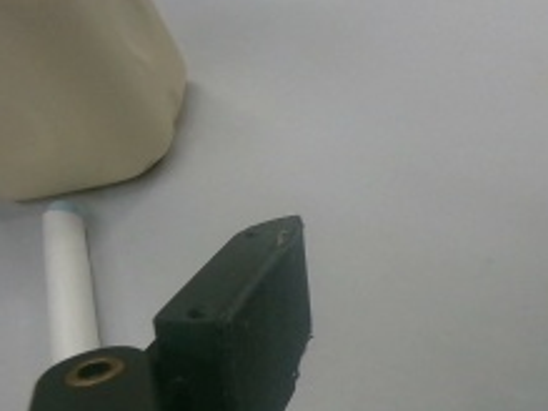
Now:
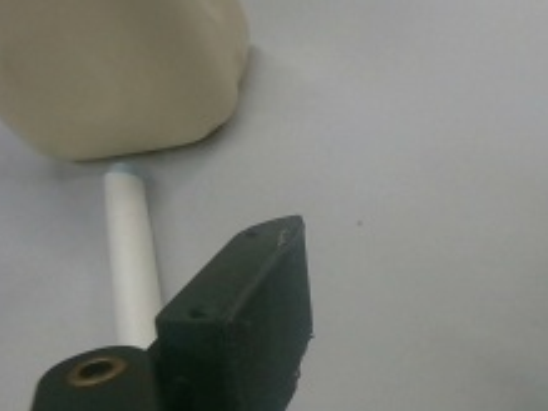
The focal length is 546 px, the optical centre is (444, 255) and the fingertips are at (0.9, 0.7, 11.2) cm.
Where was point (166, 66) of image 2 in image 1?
[97, 108]
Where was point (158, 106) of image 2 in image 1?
[93, 146]
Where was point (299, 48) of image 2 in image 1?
[230, 81]
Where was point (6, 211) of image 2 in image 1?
out of view
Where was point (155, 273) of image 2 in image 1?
[93, 310]
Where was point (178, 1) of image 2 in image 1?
[104, 47]
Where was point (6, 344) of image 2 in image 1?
out of view
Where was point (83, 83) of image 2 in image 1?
[16, 128]
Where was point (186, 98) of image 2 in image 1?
[120, 137]
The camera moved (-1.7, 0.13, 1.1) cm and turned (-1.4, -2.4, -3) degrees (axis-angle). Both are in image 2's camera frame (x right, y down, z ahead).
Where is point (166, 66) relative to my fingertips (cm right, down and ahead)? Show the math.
In image 1: (97, 108)
Lens distortion: small
Without the rotation = (97, 108) rotated by (1.4, 2.4, 3) degrees = (134, 80)
Parallax in x = 134 − 166 = -32 px
Pixels from centre = 134 − 444 = -310 px
Depth = (focal length × move right − pixels from centre × move ahead) / parallax = (546 × (-1.7) − (-310) × 1.1) / (-32) = (-928.2 − (-341)) / (-32) = -587.2 / (-32) = 18.4 cm
Right of the camera = (x − centre x) × depth / focal length = (166 − 444) × 18.4 / 546 = -9.4 cm
Down from the camera = (y − centre y) × depth / focal length = (66 − 255) × 18.4 / 546 = -6.4 cm
From the fingertips = (right, down, depth) − fingertips = (-9.4, -6.4, 18.4) − (0.9, 0.7, 11.2) = (-10.3, -7.1, 7.2) cm
Is that point where the fingertips would close? no
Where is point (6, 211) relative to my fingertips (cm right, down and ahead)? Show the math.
In image 1: out of view, so can't triangulate
Depth ≈ 20.2 cm
Right of the camera ≈ -16.4 cm
Down from the camera ≈ -1.6 cm
From the fingertips = (right, down, depth) − fingertips = (-16.4, -1.6, 20.2) − (0.9, 0.7, 11.2) = (-17.3, -2.3, 9.0) cm
Is that point where the fingertips would close? no
